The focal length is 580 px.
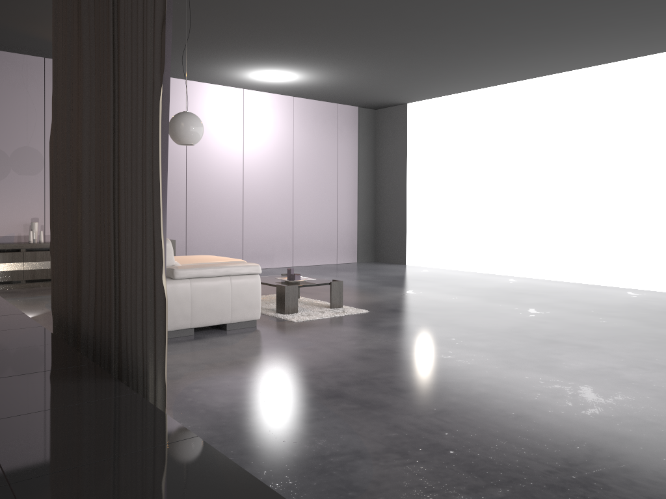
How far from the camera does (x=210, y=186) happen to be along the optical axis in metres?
9.16

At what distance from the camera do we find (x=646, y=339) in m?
4.47

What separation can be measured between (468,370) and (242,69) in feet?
19.6

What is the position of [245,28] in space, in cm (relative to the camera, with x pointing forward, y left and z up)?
(636, 97, 213)

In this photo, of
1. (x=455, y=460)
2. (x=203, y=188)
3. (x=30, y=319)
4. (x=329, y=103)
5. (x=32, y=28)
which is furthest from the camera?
(x=329, y=103)

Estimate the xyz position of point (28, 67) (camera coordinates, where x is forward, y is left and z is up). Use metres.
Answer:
(7.53, 3.98, 2.00)

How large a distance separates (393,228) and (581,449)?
8652 mm

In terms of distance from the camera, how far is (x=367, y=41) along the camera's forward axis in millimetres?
6840

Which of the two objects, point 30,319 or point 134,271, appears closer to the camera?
point 134,271

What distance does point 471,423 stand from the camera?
266 centimetres

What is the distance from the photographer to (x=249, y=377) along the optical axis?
3.38 metres

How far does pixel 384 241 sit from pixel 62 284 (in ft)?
26.4

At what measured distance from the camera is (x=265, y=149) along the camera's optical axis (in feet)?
32.1

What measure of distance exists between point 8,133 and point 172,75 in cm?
236

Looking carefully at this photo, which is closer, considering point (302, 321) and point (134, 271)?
point (134, 271)

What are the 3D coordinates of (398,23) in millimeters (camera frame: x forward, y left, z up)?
(6156, -698, 2118)

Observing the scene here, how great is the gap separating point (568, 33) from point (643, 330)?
11.3 feet

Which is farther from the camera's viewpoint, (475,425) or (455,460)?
(475,425)

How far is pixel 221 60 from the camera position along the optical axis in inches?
305

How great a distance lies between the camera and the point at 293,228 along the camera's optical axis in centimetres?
1017

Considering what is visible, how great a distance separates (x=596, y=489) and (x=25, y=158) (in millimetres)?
7600

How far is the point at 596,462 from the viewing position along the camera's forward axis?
7.40 feet

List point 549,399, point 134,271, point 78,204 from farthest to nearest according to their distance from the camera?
point 78,204
point 549,399
point 134,271
